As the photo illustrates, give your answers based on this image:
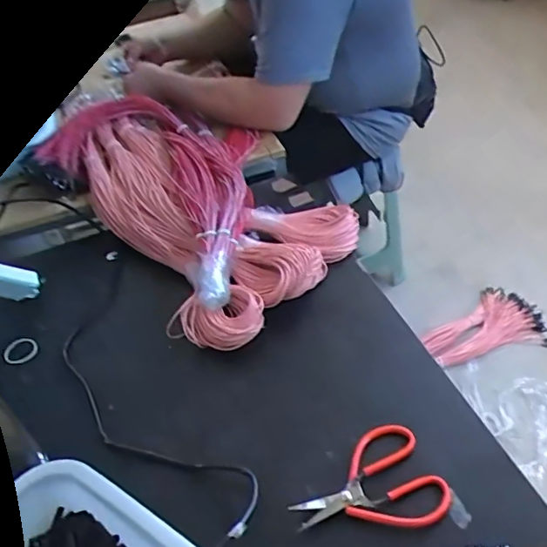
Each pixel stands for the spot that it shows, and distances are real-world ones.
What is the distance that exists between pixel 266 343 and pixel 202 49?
87.7 cm

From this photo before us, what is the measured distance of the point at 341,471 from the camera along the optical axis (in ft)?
1.935

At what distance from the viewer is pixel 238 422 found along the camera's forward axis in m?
0.620

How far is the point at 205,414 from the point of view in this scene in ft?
2.113

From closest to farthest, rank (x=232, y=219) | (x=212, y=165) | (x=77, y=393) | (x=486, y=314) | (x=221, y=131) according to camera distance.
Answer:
1. (x=77, y=393)
2. (x=232, y=219)
3. (x=212, y=165)
4. (x=221, y=131)
5. (x=486, y=314)

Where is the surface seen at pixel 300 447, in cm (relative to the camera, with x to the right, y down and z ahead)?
(2.9, 19.1, 60.3)

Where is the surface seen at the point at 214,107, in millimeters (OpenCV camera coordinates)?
(-112, -315, 1039)

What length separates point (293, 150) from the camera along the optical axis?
1156 mm

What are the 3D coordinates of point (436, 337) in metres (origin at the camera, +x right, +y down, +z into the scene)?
(0.430, 0.169, 1.441)

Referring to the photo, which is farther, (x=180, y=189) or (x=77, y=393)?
(x=180, y=189)

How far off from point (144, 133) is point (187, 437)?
58.1 cm

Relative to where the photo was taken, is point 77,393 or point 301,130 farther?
point 301,130

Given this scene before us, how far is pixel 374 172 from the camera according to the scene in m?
1.346

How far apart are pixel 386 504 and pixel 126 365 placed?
37.2 cm

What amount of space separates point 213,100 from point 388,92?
0.444 m

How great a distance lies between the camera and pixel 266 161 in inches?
39.99

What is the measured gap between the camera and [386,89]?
123.8 centimetres

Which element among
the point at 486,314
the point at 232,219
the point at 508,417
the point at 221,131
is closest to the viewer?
the point at 232,219

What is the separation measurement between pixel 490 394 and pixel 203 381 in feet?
3.057

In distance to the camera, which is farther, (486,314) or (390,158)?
(486,314)

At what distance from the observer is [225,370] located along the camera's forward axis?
700mm

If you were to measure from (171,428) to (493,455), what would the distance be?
366mm

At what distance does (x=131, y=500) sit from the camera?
520 millimetres
